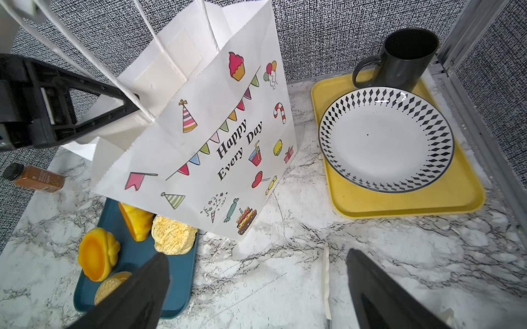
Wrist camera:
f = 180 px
The range from the camera to the patterned plate at pixel [385, 137] is 0.36 m.
Laterally, the patterned plate at pixel [385, 137] lies away from the gripper tips by 0.25 m right.
With the gripper as reference, the yellow tray at pixel [399, 205] sits to the right.
